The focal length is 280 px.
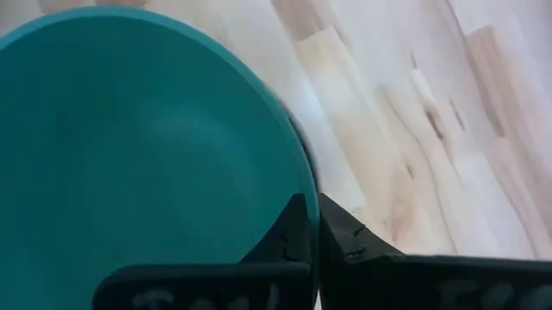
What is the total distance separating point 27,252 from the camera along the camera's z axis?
0.127 meters

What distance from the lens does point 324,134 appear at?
23.5 cm

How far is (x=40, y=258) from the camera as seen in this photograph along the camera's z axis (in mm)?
129

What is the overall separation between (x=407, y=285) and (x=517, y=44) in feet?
0.933

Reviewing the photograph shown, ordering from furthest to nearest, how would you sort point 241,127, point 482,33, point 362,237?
point 482,33
point 241,127
point 362,237

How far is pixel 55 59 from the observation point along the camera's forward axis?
0.111m

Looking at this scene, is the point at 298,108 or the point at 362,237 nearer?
the point at 362,237

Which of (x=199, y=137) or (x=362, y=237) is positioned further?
(x=199, y=137)

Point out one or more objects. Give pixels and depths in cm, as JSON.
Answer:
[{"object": "dark teal-green bowl", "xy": [147, 147], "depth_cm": 13.3}]

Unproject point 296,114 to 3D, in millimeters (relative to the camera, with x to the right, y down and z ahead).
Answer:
(16, -34, 234)

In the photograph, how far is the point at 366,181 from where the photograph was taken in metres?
0.238

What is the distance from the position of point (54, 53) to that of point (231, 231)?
10.4 centimetres

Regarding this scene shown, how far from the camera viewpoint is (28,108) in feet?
0.388

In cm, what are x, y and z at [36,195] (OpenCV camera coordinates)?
(-11.2, 1.9, 13.0)

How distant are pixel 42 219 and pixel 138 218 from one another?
4.3 centimetres

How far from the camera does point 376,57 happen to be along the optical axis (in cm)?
23.0

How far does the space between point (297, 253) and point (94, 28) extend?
0.110m

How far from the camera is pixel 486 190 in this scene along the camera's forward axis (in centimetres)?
23.8
